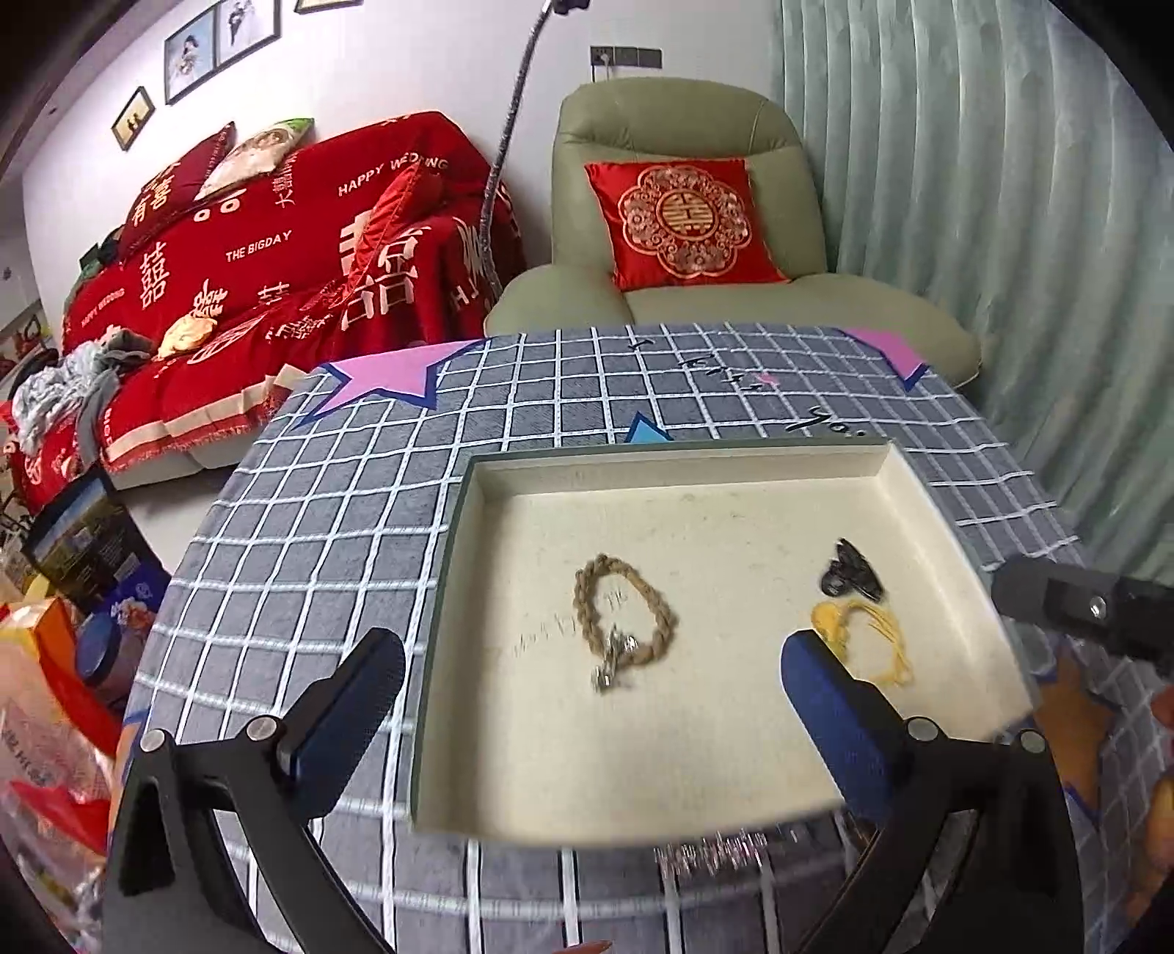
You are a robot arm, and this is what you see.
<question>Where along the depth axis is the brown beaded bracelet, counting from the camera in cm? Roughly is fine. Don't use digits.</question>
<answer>Twenty-one centimetres.</answer>
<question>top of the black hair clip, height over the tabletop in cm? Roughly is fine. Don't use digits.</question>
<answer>Two centimetres.</answer>
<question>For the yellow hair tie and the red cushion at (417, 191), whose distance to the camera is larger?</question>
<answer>The red cushion.</answer>
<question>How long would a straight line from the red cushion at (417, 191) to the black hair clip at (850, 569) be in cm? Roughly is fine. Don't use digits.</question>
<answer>One hundred ten centimetres.</answer>
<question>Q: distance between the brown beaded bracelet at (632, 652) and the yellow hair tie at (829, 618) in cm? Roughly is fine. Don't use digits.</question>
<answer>Ten centimetres.</answer>
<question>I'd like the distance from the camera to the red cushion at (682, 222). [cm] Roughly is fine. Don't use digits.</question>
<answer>Eighty-eight centimetres.</answer>
